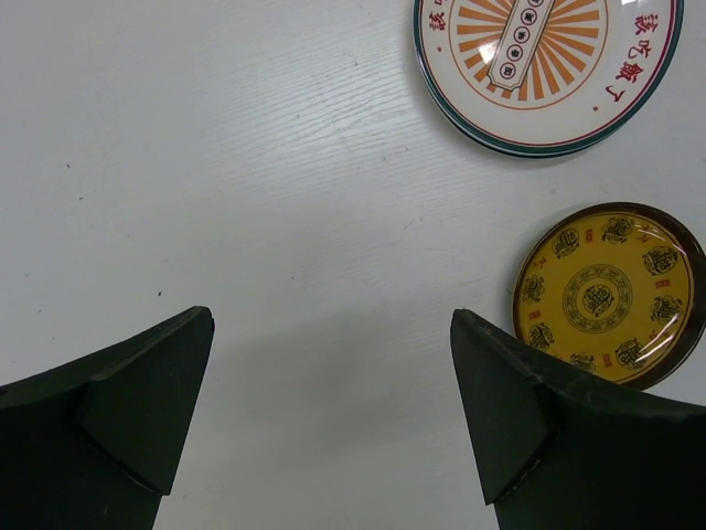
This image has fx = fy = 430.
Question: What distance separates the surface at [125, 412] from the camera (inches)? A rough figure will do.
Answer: Approximately 4 inches.

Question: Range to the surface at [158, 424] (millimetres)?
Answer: Approximately 110 millimetres.

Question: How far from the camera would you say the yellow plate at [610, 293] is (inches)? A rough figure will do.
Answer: Approximately 13 inches.

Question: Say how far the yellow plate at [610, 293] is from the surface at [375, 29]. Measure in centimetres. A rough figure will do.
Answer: Approximately 27 centimetres.

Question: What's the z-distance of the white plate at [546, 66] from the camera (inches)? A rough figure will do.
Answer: Approximately 12 inches.

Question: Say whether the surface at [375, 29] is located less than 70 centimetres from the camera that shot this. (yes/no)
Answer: Yes.

